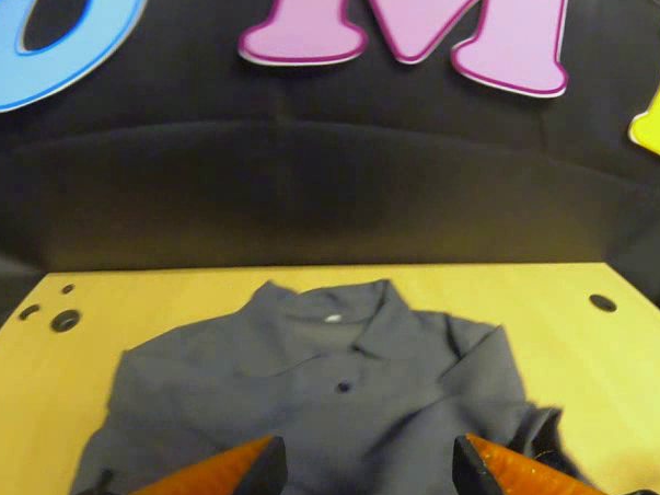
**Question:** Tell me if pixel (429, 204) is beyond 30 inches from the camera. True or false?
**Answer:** false

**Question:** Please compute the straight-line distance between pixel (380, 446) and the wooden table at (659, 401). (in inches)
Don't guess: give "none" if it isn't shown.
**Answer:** Roughly 14.3 inches.

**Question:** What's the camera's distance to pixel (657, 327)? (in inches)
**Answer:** It's about 14.6 inches away.

